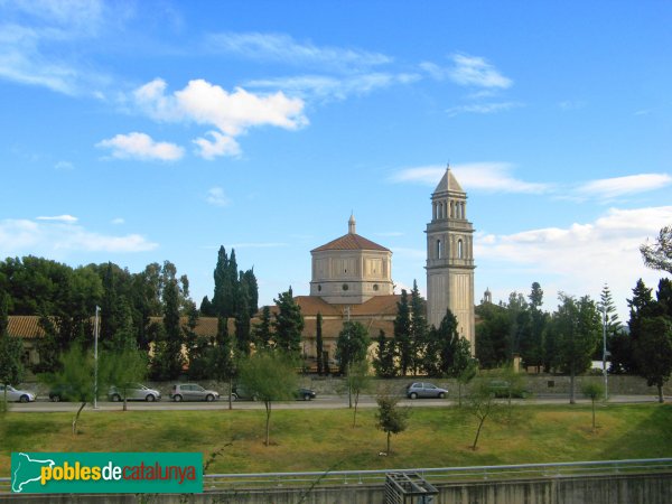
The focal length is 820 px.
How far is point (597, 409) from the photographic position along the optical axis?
45.8 m

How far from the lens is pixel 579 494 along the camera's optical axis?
31.4m

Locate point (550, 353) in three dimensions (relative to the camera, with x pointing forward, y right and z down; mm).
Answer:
(61812, 16127, 7621)

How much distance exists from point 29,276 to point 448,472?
52.6 metres

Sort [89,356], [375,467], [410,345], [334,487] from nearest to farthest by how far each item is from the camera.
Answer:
1. [334,487]
2. [375,467]
3. [89,356]
4. [410,345]

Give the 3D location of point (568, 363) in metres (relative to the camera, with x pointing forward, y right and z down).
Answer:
(53.53, 15.13, 7.26)

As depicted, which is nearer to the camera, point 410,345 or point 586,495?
point 586,495

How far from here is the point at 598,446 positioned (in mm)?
39938

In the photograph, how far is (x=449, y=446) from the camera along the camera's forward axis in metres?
38.5

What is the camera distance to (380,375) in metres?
61.4

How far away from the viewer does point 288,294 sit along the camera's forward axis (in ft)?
201

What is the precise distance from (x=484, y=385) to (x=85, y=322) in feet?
99.9

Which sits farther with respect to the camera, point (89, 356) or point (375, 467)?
point (89, 356)

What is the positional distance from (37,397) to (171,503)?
86.8 ft

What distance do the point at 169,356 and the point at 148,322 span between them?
241 inches

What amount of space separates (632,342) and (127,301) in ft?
120

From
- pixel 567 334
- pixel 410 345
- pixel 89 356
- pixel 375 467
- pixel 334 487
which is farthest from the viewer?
pixel 410 345

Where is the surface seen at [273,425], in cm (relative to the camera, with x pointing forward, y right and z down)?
(3991, -302, 840)

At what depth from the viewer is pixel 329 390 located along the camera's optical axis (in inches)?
2277

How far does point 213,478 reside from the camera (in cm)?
2962

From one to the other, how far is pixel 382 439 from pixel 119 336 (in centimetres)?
2275

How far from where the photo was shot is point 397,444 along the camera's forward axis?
38312 mm

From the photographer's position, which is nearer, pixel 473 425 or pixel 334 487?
pixel 334 487
